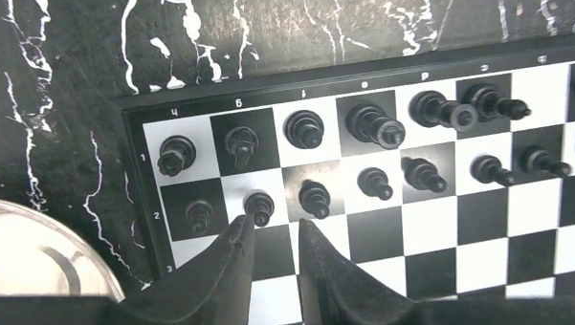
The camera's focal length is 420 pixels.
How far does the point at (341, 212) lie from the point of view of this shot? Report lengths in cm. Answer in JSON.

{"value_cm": 22.6}

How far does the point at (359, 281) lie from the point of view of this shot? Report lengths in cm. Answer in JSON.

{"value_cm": 8.7}

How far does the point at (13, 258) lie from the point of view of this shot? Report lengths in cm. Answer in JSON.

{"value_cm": 22.7}

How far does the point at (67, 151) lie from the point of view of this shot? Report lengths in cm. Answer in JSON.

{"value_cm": 21.7}

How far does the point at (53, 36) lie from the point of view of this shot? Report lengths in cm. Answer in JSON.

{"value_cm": 20.3}

